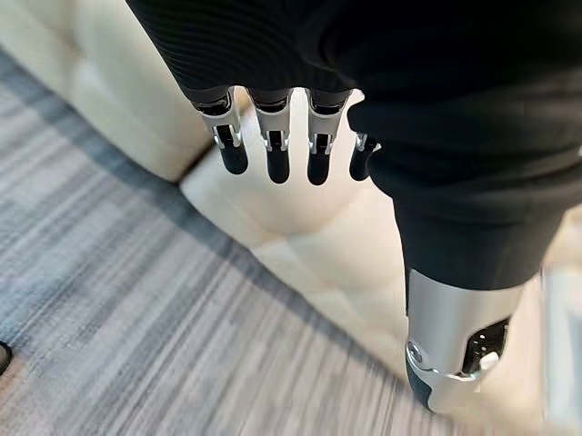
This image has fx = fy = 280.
camera range to the spot at x=417, y=251 (mm):
59
the spot at x=341, y=356 distance from lens (mm):
908
depth to the spot at x=197, y=324 (mm):
654
